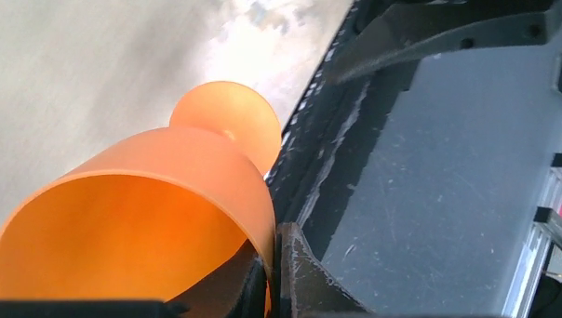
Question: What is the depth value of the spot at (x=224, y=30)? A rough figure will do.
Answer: 15 inches

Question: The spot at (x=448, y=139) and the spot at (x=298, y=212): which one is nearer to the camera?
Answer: the spot at (x=298, y=212)

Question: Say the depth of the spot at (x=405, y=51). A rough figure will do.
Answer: 9 inches

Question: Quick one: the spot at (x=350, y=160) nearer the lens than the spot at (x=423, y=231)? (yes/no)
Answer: yes

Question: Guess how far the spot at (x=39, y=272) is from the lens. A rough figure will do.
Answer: 5 inches

